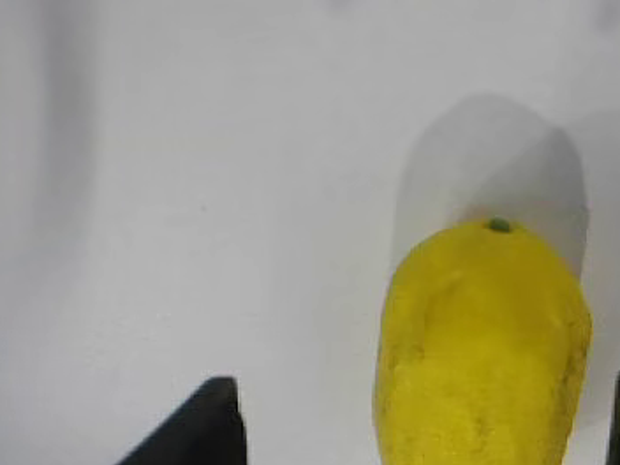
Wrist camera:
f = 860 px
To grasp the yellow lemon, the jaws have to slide right.
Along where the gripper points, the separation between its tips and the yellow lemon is 4.3 centimetres.
